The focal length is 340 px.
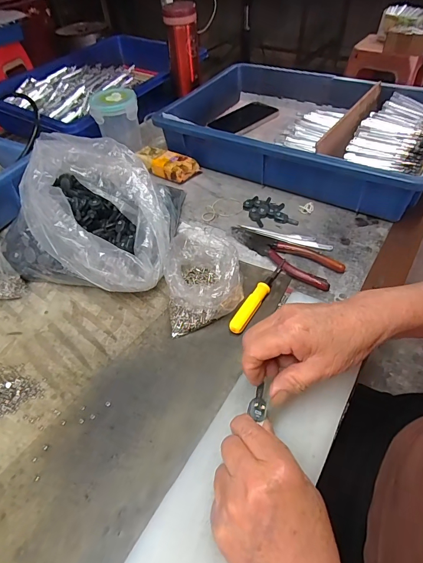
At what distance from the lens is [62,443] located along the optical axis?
304 millimetres

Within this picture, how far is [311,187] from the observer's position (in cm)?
49.6

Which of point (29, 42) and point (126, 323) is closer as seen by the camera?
point (126, 323)

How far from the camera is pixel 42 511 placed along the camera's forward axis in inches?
10.67

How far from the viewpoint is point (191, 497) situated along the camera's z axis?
263 millimetres

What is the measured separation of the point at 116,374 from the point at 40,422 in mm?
79

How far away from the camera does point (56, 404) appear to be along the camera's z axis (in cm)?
32.8

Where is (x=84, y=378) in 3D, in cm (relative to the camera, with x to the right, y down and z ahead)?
(-12.9, 9.8, 34.4)

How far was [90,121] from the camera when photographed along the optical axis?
0.56 m

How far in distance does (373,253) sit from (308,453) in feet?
0.86

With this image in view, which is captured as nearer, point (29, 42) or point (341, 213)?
point (341, 213)

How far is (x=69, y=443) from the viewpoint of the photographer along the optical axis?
0.30m

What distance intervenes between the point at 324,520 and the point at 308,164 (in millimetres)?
397

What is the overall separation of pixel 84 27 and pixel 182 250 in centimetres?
215.3

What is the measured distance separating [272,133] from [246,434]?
55.9 centimetres

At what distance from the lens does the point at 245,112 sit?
2.303 ft

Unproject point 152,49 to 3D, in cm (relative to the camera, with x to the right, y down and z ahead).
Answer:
(-14.6, -57.4, 84.5)

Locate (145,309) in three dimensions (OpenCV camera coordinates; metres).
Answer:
(-0.077, 0.033, 0.399)

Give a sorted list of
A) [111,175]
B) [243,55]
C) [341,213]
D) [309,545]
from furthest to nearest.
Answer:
1. [243,55]
2. [341,213]
3. [111,175]
4. [309,545]

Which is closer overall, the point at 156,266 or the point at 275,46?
the point at 156,266

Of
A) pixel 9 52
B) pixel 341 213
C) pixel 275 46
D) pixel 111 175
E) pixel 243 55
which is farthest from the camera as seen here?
pixel 243 55

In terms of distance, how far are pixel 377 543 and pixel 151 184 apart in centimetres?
42.2

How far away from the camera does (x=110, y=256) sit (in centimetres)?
37.5
